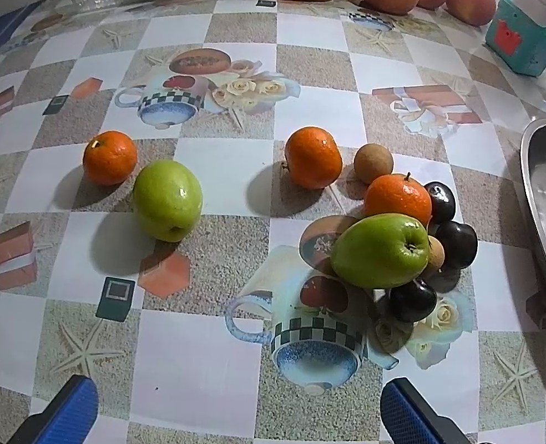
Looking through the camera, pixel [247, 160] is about 8.8 inches away.
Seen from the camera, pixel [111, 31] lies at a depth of 12.0 inches.
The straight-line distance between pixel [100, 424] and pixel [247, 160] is 7.3 inches.
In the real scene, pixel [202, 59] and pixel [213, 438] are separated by 11.4 inches, point to point.
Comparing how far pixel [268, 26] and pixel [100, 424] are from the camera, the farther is pixel [268, 26].
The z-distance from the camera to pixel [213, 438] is 5.6 inches.
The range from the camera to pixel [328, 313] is 7.0 inches.
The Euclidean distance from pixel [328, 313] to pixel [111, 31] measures 14.1 inches.
